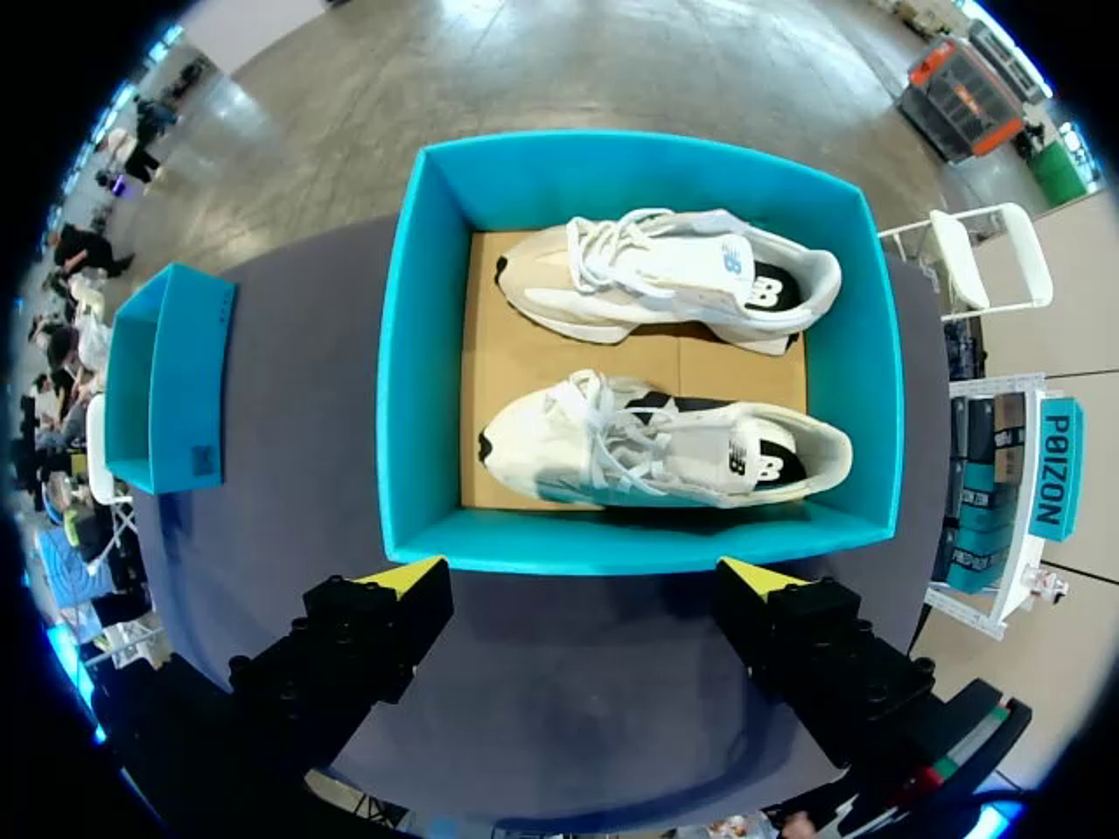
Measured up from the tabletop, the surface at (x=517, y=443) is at 7 centimeters.
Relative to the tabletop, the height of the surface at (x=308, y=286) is 0 centimeters.
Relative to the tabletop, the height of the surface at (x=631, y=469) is 9 centimeters.
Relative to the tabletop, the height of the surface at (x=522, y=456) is 7 centimeters.
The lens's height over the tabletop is 34 centimeters.
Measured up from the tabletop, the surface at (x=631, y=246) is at 9 centimeters.
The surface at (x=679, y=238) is 9 centimeters above the tabletop.
